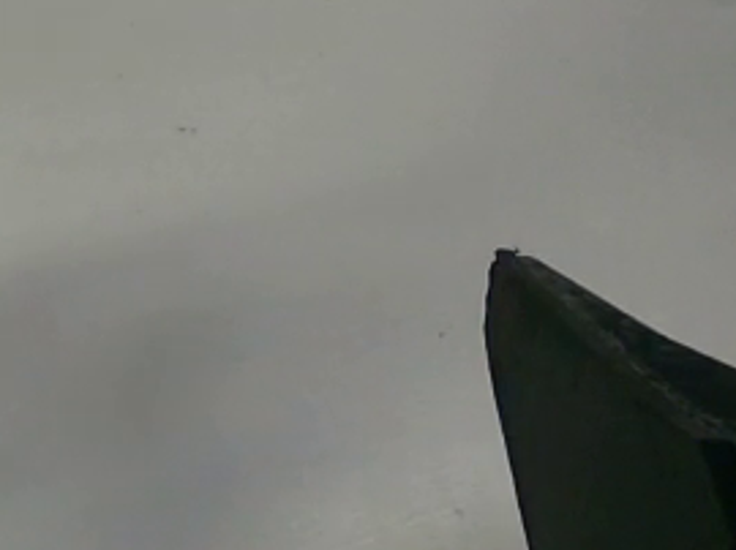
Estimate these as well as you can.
shallower of the spot at pixel (682,529) and the spot at pixel (715,298): the spot at pixel (682,529)
distance between the spot at pixel (203,499) and the spot at pixel (688,257): 9.1 inches
which farther the spot at pixel (688,257) vs the spot at pixel (203,499): the spot at pixel (688,257)
the spot at pixel (99,540) or the spot at pixel (434,74) farther away: the spot at pixel (434,74)
the spot at pixel (265,99) distance from viewpoint: 15.5 inches
d(the spot at pixel (682,529), the spot at pixel (265,99)): 12.7 inches
